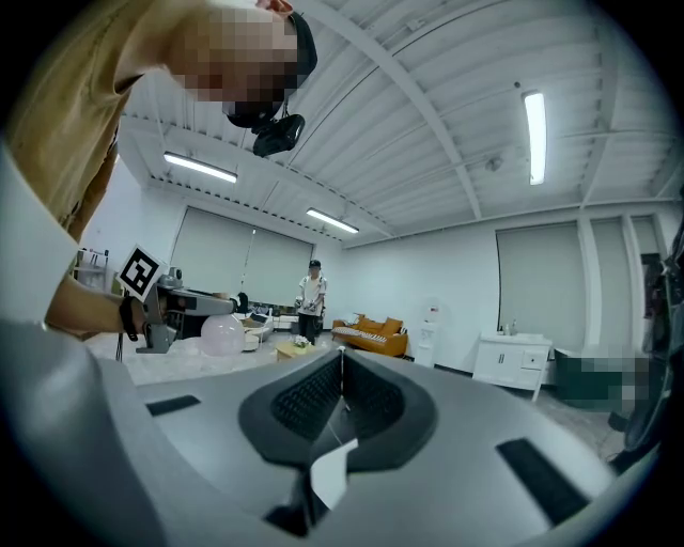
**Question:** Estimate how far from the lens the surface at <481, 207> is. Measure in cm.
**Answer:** ~207cm

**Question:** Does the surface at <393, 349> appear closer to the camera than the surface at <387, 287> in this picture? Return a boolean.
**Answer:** true

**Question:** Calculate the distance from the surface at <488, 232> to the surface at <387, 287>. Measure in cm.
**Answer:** ~232cm

